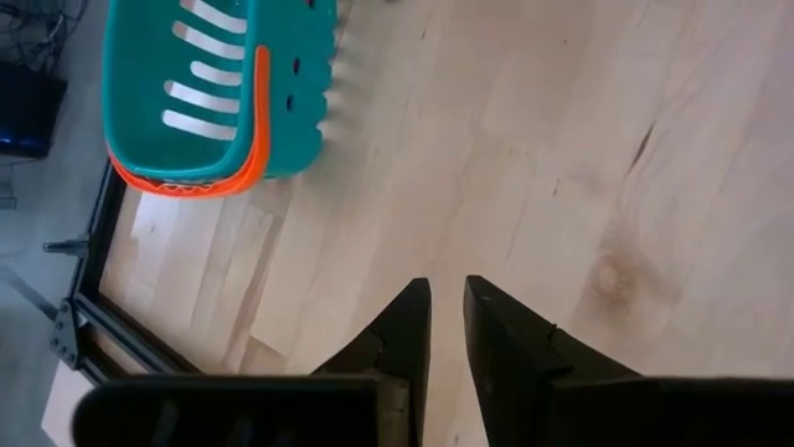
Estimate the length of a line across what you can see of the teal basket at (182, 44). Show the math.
Physical span ≈ 16.5 cm
Edge pixels: (103, 91), (324, 91)
Span in the image = 324 - 103 = 221 px
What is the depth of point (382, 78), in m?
0.312
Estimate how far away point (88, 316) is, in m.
0.432
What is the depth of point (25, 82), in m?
2.186
